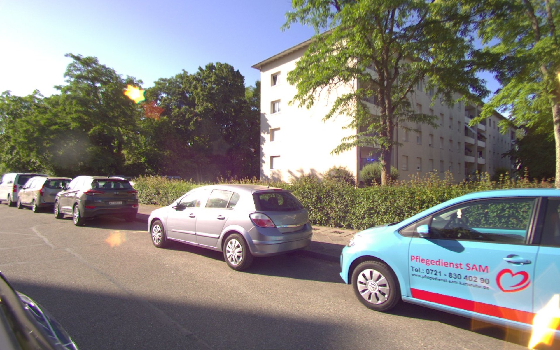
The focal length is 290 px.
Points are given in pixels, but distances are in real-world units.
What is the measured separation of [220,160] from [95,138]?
43.5ft

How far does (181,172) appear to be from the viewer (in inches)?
1357

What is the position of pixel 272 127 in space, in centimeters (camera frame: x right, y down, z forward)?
(-32, -463, 2961)

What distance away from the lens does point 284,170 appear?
92.7 ft

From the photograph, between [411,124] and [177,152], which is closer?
[411,124]

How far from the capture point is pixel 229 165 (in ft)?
119

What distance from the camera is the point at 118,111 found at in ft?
84.8

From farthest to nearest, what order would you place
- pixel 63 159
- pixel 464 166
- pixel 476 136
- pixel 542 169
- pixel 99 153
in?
pixel 476 136 > pixel 464 166 > pixel 542 169 > pixel 99 153 > pixel 63 159

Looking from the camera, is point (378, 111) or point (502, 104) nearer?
point (378, 111)

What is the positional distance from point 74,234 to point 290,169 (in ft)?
67.3

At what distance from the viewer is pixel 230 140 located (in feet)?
133

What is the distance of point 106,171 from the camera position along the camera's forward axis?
91.2 ft

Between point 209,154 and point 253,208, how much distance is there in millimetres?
31301

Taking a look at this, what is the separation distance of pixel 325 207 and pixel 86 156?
82.5ft

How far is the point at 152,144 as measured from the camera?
109 ft

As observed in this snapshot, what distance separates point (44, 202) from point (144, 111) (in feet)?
78.9

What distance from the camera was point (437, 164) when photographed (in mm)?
33597

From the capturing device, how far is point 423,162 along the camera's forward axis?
102 feet

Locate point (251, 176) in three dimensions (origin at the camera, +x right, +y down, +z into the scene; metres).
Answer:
(-3.21, 0.31, 38.68)

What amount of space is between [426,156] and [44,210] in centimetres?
3278

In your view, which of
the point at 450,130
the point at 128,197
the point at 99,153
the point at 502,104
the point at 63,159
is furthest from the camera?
the point at 450,130

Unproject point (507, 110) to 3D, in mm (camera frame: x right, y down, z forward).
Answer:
(14424, -3851, 18116)

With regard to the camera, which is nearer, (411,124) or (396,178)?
(411,124)
